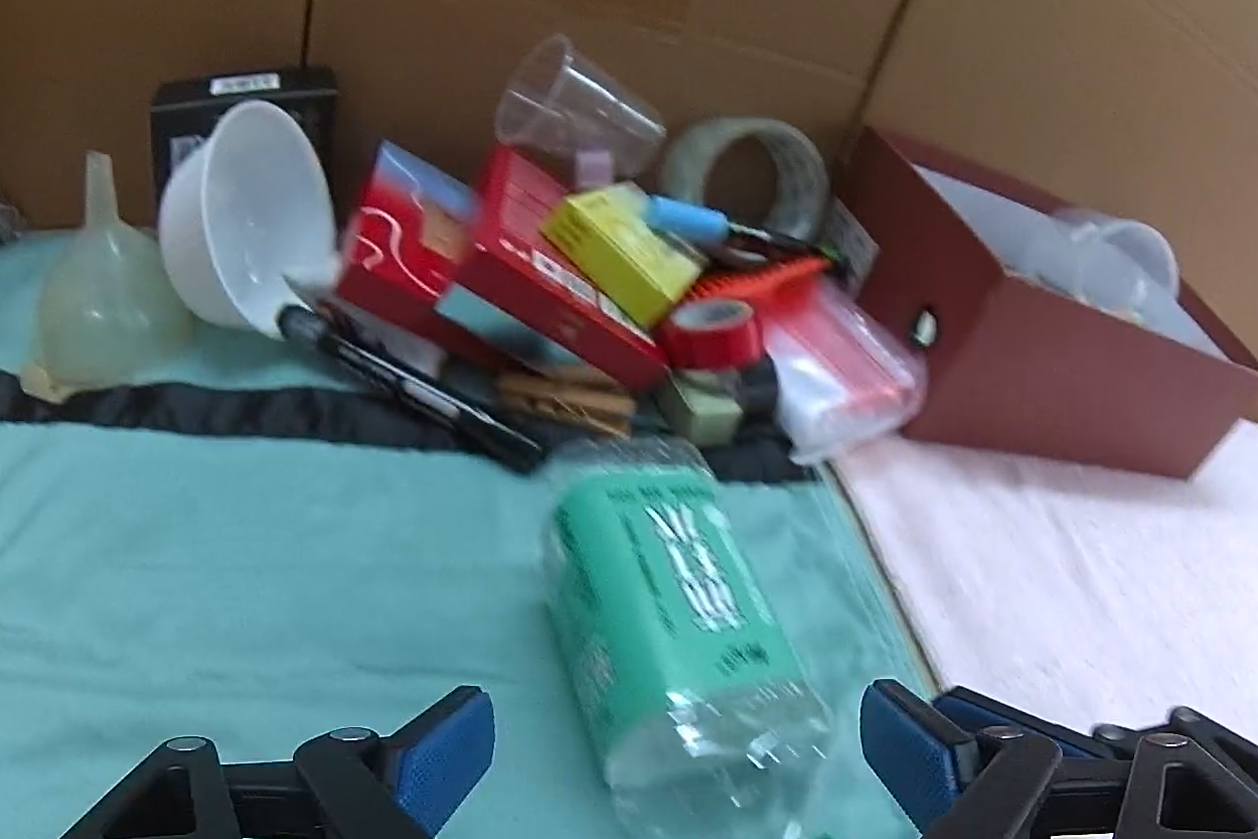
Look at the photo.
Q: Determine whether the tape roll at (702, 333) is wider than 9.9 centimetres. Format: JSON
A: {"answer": false}
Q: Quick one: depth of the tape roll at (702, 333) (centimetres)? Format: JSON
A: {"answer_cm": 31.8}
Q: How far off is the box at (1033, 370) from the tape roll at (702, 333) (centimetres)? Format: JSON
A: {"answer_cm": 17.7}
